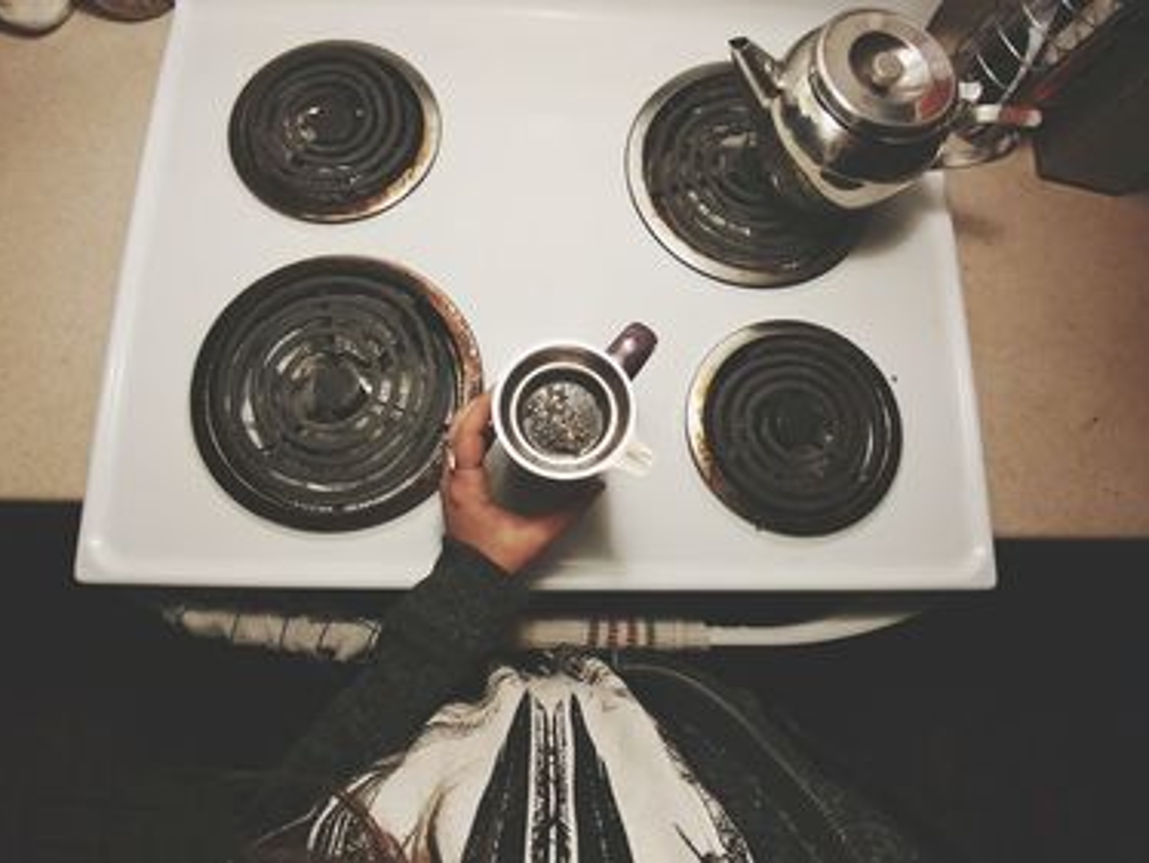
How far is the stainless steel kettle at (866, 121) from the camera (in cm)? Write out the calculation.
Endpoints: (815, 197), (1030, 108)
Actual size ≈ 23.8 cm
Size in pixels = sqrt((1030 - 815)^2 + (197 - 108)^2) = 233 px
Focal length ≈ 840 px
Depth = focal length * actual size / size in pixels = 840 * 23.8 / 233 = 85.8 cm
